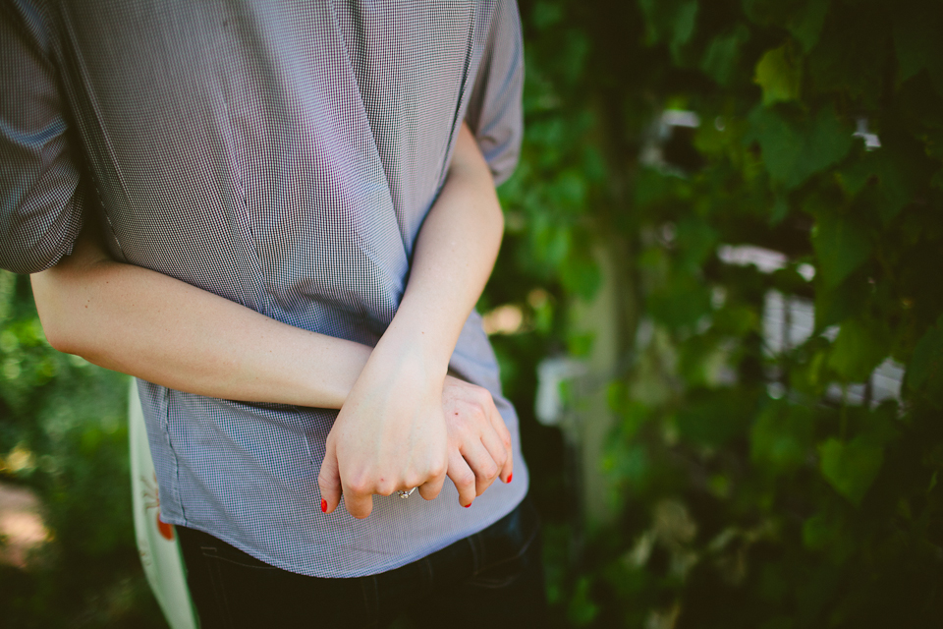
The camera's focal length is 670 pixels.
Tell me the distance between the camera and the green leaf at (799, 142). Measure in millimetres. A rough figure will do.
646
